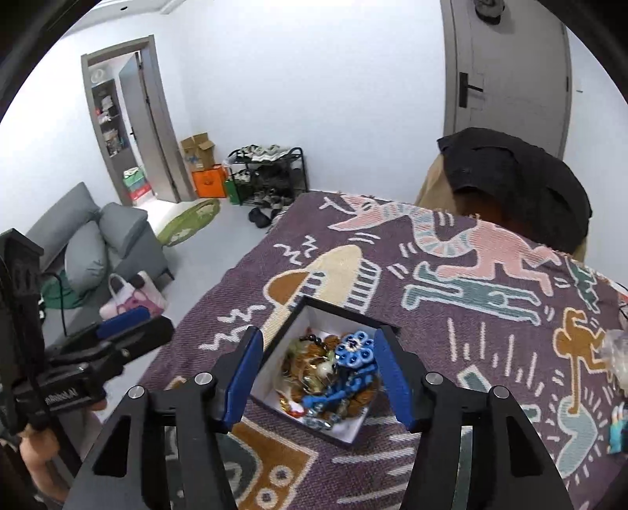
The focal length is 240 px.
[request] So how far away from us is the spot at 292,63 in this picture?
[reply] 1.23 m.
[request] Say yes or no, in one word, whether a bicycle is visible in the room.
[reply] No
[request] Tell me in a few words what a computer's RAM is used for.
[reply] Temporarily storing data in use
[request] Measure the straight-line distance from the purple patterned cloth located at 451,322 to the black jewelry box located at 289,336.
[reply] 0.20 m.
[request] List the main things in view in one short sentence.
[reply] There is a patterned cloth, a box of jewelry-like trinkets, a chair with a dark garment over it, a grey sofa, a shoe rack, a green rug, cardboard and orange boxes, and two doors.
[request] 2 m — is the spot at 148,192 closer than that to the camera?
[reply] No.
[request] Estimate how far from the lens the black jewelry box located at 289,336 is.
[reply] 0.24 m.
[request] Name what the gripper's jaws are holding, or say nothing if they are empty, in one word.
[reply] Nothing
